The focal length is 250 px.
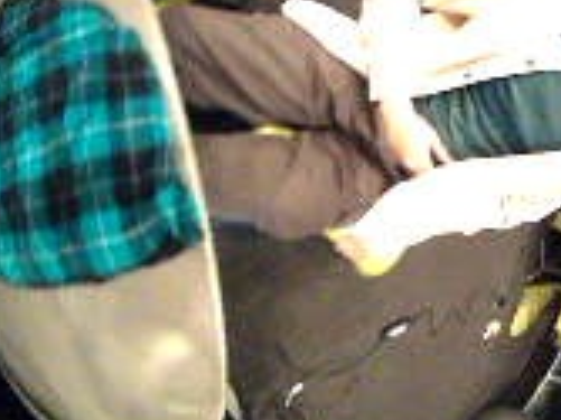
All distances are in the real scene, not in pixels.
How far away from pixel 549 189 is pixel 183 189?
1.562ft

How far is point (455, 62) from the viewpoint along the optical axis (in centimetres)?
27.2

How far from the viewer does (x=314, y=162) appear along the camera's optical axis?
0.415 m

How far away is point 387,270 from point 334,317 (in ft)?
1.095

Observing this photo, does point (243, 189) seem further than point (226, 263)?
No

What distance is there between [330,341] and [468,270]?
0.946 m

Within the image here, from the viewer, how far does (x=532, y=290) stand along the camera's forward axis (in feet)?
4.986

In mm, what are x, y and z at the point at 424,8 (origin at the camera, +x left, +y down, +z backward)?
(-225, -336, -282)

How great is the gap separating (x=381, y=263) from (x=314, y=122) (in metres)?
0.413

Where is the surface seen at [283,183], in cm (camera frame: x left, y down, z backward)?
(-0.5, -4.1, -40.4)

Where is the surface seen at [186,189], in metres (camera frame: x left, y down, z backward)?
(0.085, -0.014, -0.240)

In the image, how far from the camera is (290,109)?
1.460 ft

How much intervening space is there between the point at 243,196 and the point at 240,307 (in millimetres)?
786

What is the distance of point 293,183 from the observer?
1.330 feet

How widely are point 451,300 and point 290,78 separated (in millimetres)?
1588

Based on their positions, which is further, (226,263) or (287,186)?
(226,263)

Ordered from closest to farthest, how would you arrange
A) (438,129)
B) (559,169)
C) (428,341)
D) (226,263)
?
(559,169) < (438,129) < (226,263) < (428,341)

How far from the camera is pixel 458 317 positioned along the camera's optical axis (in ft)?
4.553

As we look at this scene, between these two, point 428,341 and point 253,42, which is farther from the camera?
point 428,341

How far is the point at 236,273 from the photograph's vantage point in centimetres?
104.1

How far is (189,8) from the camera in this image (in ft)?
1.193

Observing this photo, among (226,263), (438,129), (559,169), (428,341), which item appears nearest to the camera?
(559,169)

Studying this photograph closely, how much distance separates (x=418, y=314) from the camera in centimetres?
128.4
